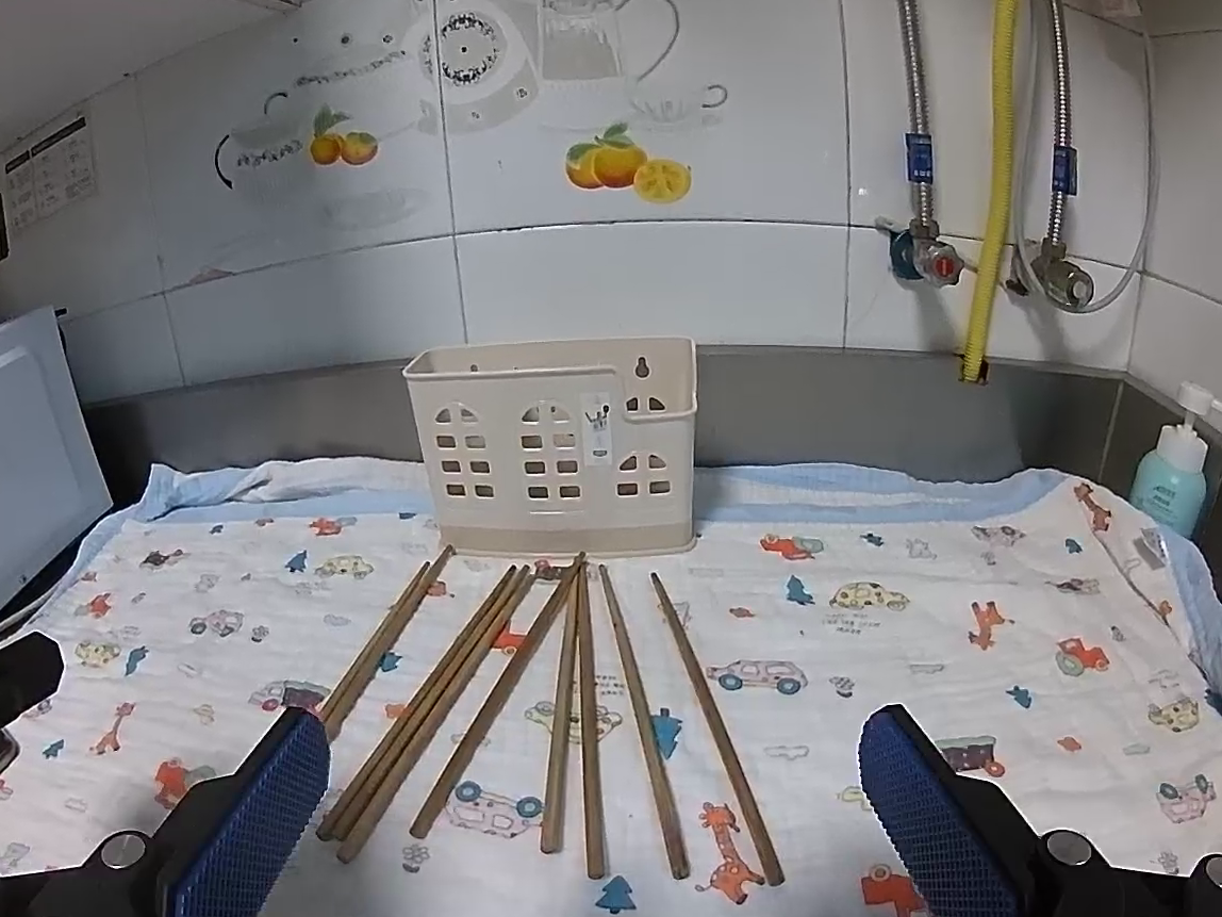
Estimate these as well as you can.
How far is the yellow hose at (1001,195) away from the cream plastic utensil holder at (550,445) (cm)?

42.4

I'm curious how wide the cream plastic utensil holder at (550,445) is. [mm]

187

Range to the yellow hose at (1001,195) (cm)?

40.8

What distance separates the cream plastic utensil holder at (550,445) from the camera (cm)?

43.2

